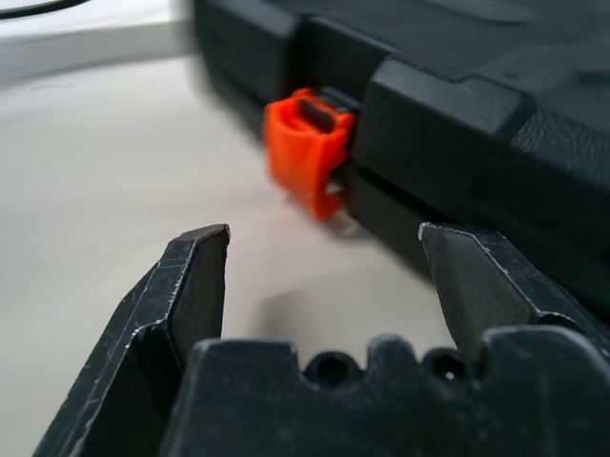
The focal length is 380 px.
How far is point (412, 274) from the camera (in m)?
0.12
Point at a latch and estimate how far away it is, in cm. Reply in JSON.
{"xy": [307, 149], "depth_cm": 11.8}
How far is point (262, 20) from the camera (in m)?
0.13
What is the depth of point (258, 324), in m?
0.11
